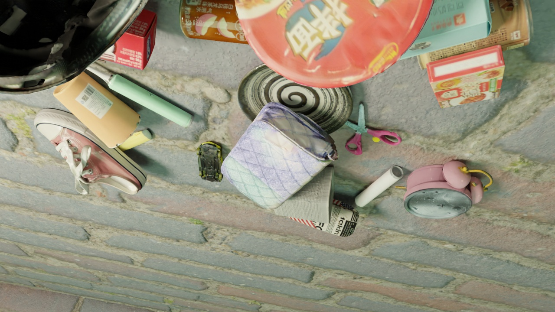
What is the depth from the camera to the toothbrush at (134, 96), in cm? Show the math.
Edge pixels: (88, 66), (190, 123)
Physical size across the line of sight ≈ 19.1 cm
Size in pixels = √((190 - 88)² + (123 - 66)²) = 117 px
Focal length ≈ 400 px
Distance = focal length · physical size / size in pixels = 400 · 19.1 / 117 = 65.3 cm
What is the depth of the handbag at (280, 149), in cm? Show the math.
Edge pixels: (310, 118), (248, 198)
Physical size across the line of sight ≈ 16.6 cm
Size in pixels = √((310 - 248)² + (198 - 118)²) = 101 px
Distance = focal length · physical size / size in pixels = 400 · 16.6 / 101 = 65.7 cm
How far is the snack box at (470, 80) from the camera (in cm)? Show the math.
Edge pixels: (430, 85), (505, 66)
Physical size across the line of sight ≈ 9.5 cm
Size in pixels = √((505 - 430)² + (85 - 66)²) = 77 px
Distance = focal length · physical size / size in pixels = 400 · 9.5 / 77 = 49.4 cm
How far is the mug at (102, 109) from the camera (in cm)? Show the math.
Edge pixels: (69, 80), (129, 136)
Physical size across the line of sight ≈ 13.6 cm
Size in pixels = √((129 - 69)² + (136 - 80)²) = 82 px
Distance = focal length · physical size / size in pixels = 400 · 13.6 / 82 = 66.3 cm
